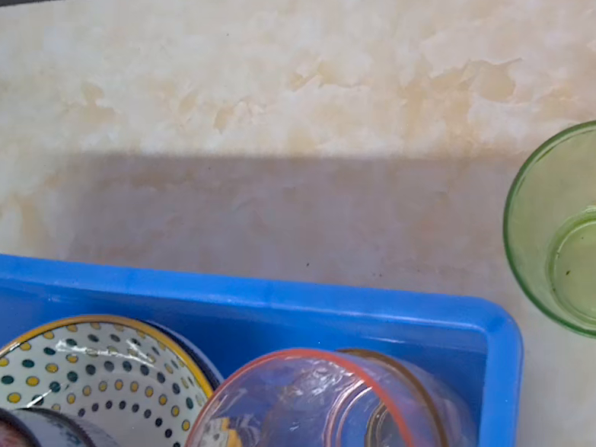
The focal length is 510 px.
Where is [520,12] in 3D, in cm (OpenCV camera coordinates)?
(14.5, -13.2, 31.0)

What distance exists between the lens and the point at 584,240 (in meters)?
0.25

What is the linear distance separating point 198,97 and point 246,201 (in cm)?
9.7

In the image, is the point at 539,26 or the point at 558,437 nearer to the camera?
the point at 558,437

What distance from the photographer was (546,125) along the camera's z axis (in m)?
0.28

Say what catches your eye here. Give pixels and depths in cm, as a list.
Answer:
- bin (182, 287): 25.6 cm

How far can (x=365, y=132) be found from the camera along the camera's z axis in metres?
0.35

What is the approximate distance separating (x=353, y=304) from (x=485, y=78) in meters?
0.18

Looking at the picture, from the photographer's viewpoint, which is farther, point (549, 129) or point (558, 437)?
point (549, 129)

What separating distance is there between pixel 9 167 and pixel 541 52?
0.43 meters

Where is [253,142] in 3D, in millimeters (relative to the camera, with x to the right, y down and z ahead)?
(-27, -54, 390)

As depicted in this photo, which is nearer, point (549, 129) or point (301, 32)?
point (549, 129)

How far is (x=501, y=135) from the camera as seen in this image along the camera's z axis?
0.971ft

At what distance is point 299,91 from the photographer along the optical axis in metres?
0.38

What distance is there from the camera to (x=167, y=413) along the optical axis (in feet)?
1.06

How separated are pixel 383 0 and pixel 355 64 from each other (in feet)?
0.17

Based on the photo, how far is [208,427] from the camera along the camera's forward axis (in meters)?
0.19

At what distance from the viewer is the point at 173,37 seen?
0.46 meters
